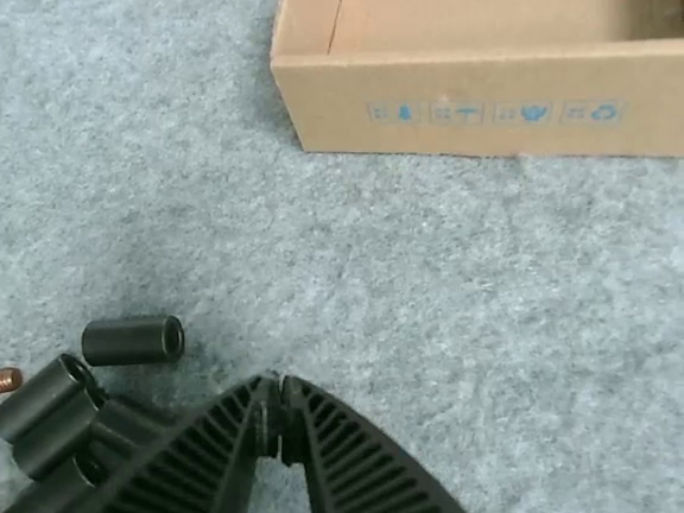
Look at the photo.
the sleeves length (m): 0.038
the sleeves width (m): 0.017
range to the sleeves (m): 0.196
